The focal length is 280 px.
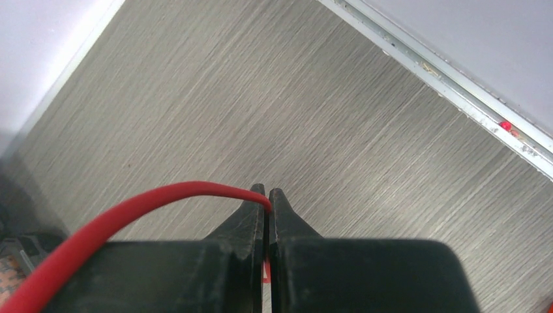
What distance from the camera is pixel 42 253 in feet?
0.993

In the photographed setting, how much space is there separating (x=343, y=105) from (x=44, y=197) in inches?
14.99

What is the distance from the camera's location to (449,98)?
0.243 meters

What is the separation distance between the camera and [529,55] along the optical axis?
0.734 ft

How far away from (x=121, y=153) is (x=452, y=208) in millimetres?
344

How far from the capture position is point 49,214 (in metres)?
0.351

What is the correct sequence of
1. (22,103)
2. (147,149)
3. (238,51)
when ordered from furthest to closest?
1. (22,103)
2. (147,149)
3. (238,51)

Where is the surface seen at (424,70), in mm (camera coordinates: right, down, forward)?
(135, -80, 250)

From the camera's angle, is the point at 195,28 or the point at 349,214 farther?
the point at 195,28

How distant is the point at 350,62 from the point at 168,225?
0.825 ft

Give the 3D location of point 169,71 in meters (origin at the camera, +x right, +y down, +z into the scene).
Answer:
(-0.116, -0.099, 0.315)

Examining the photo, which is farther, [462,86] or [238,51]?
[238,51]

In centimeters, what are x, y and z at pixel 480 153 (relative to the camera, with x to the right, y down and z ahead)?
(17.4, -0.5, 23.4)

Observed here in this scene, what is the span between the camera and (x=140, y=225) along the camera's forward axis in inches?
12.41

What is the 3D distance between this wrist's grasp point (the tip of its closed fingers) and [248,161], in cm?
14.0

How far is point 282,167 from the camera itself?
0.277m

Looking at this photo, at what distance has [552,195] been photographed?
8.66 inches

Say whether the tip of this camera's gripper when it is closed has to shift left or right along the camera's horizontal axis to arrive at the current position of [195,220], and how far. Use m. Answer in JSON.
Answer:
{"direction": "left", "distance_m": 0.078}

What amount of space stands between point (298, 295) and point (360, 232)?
0.242m

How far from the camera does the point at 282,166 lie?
277mm

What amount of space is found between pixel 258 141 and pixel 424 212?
0.164 meters

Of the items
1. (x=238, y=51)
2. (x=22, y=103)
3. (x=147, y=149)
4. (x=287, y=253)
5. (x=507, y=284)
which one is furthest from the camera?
(x=22, y=103)

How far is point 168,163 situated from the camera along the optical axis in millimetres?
310

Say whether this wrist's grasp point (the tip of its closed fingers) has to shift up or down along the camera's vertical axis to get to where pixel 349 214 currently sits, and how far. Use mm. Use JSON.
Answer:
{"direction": "down", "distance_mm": 32}

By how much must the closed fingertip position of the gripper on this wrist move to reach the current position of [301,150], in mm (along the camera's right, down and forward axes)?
(31, -27, 123)

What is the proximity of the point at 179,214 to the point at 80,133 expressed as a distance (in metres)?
0.168

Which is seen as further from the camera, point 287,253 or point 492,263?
point 492,263
